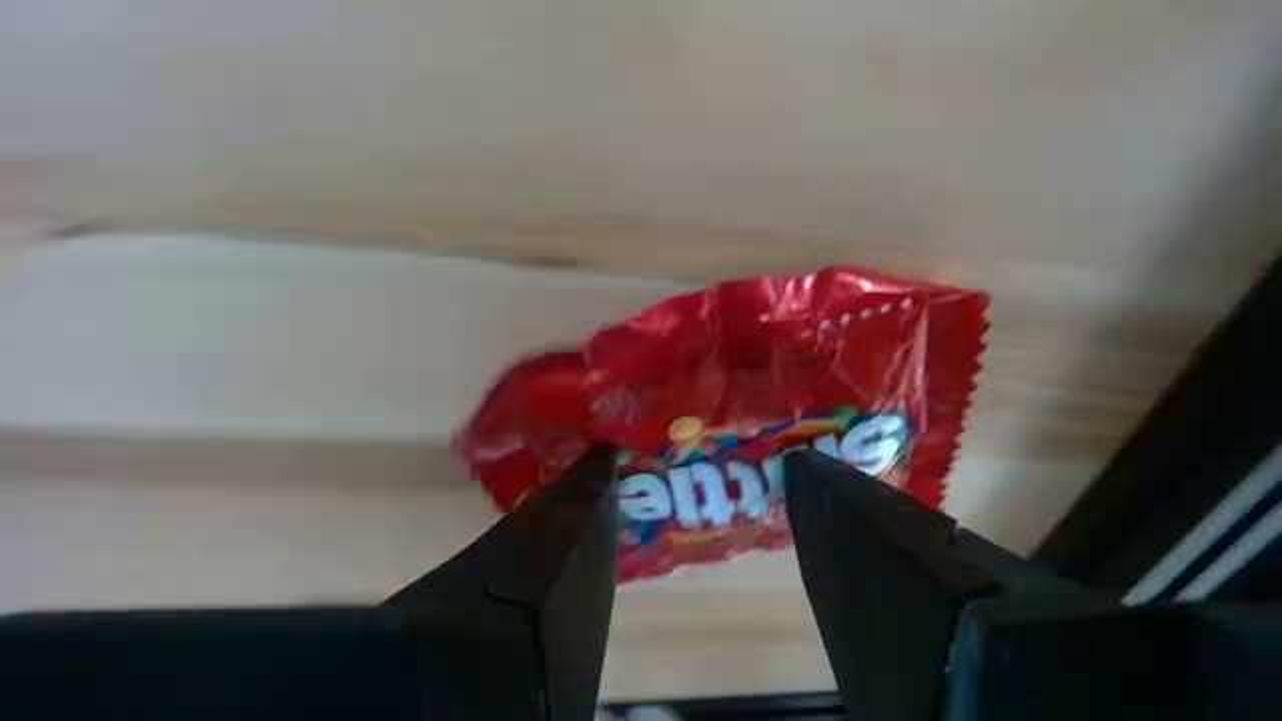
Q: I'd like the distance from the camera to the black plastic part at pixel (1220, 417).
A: 4.8 inches.
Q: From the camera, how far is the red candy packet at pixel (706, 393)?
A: 4.2 inches.
